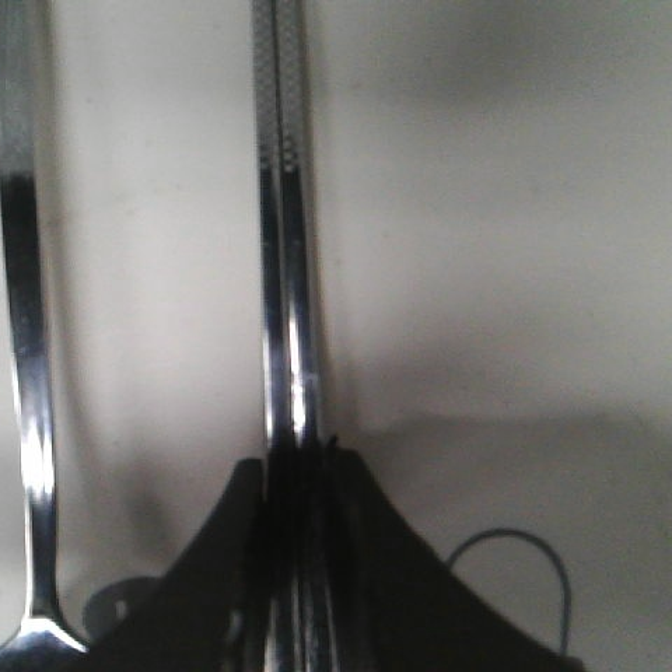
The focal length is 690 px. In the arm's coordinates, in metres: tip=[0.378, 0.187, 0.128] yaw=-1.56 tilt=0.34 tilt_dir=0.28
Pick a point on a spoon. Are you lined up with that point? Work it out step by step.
Spoon: at (44, 643)
Going straight down, the gripper lands at: (307, 498)
Gap right in the picture ~ -0.045 m
Gap up in the picture ~ -0.024 m
Picture right, in the arm's axes = (cos(yaw), sin(yaw)) = (cos(-1.56), sin(-1.56)) = (0.011, -1.000)
Picture up, in the arm's axes = (-sin(yaw), cos(yaw)) = (1.000, 0.011)
Move = gap right * picture right + gap up * picture up = -0.045 * (0.011, -1.000) + (-0.024) * (1.000, 0.011) = (-0.024, 0.045) m
Goal = tip + move = (0.378, 0.187) + (-0.024, 0.045) = (0.354, 0.232) m
Distance to move = sqrt((-0.024)**2 + 0.045**2) = 0.051 m
Lined up (within 0.02 m)? 0.051 >= 0.02, so no
